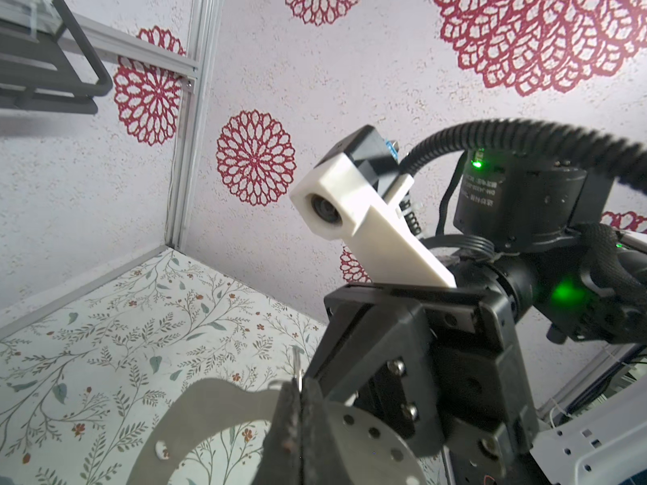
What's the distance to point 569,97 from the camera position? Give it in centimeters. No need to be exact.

51 cm from the camera.

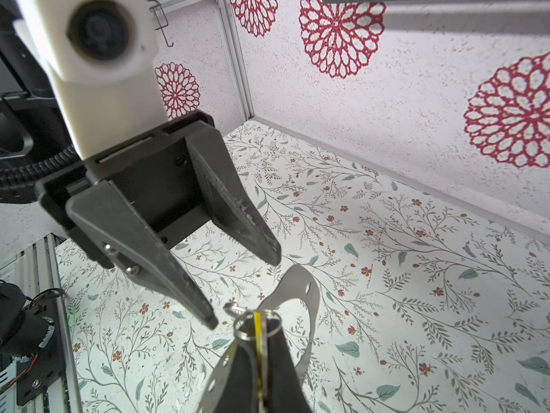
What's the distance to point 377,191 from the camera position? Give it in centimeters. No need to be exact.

54 cm from the camera.

